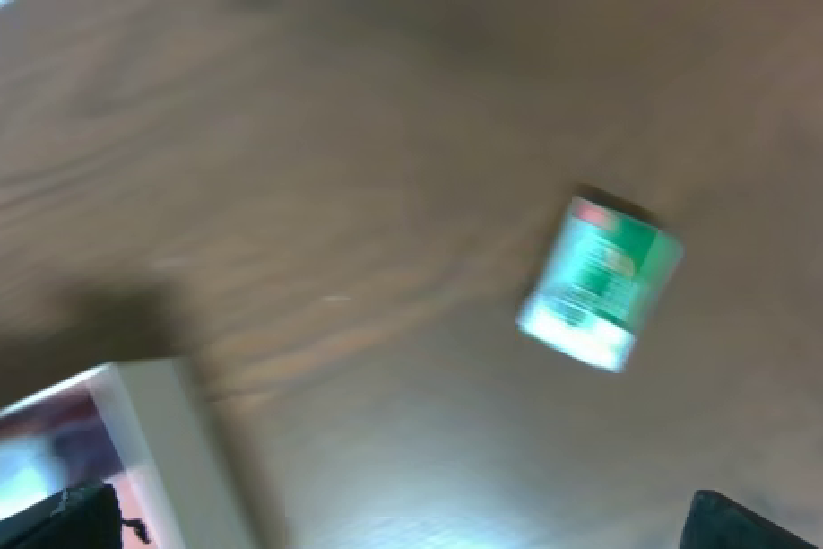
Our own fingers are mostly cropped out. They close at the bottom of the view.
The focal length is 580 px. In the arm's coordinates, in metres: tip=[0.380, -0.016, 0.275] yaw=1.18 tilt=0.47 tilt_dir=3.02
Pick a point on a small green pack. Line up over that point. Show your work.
Small green pack: at (599, 284)
Where the gripper would land: (454, 386)
Offset right in the picture ≈ 0.086 m
Offset up in the picture ≈ 0.064 m
Picture right, in the arm's axes = (cos(yaw), sin(yaw)) = (cos(1.18), sin(1.18)) = (0.381, 0.925)
Picture up, in the arm's axes = (-sin(yaw), cos(yaw)) = (-0.925, 0.381)
Move = offset right * picture right + offset up * picture up = 0.086 * (0.381, 0.925) + 0.064 * (-0.925, 0.381) = (-0.026, 0.104) m
Target = tip + move = (0.380, -0.016) + (-0.026, 0.104) = (0.354, 0.088) m
Distance to move = sqrt((-0.026)^2 + 0.104^2) = 0.107 m
Lined up already (within 0.02 m)? 0.107 >= 0.02, so no
